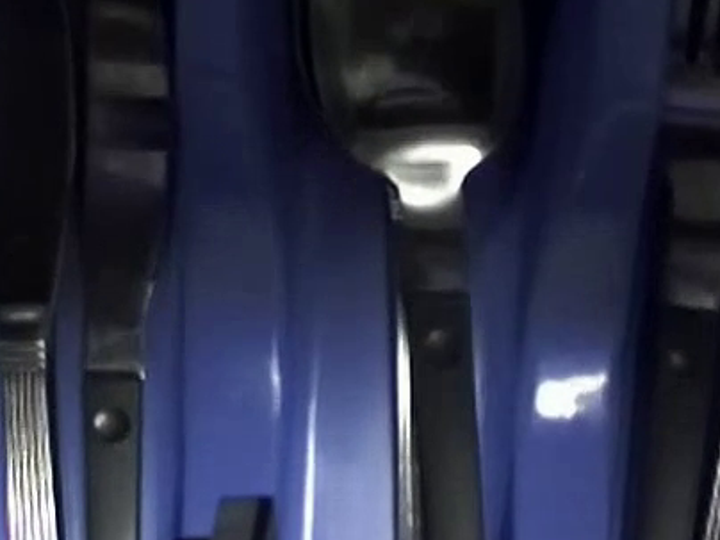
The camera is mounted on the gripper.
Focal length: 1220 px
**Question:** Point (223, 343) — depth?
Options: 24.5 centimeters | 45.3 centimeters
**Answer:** 24.5 centimeters

